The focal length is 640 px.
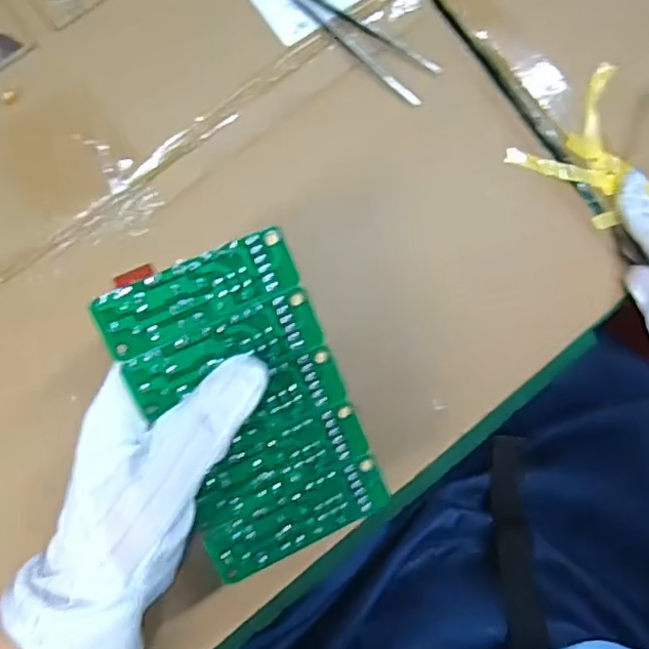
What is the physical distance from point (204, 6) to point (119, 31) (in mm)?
45

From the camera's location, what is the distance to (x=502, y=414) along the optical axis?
1.099ft

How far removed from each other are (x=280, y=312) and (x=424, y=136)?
0.143 meters

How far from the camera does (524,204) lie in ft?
1.117

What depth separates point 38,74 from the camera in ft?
1.038

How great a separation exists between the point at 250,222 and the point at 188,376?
4.43 inches

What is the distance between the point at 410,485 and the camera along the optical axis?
1.057 feet

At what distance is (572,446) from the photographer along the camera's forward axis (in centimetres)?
47.5

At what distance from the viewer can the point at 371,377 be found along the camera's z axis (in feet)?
1.095

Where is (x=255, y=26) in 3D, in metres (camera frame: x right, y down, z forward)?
(-0.036, -0.155, 0.329)

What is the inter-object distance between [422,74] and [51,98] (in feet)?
0.621

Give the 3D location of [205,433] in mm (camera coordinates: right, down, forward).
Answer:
(-43, 40, 234)

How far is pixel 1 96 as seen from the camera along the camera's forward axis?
313mm

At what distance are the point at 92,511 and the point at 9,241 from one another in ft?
0.496

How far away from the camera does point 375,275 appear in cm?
34.2

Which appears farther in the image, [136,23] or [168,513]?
[136,23]

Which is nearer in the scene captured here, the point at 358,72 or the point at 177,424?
the point at 177,424

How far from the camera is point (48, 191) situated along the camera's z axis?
314 mm

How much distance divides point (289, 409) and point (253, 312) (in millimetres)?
43

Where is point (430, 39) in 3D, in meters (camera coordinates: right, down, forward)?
(0.056, -0.152, 0.336)

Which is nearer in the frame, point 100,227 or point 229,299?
point 229,299
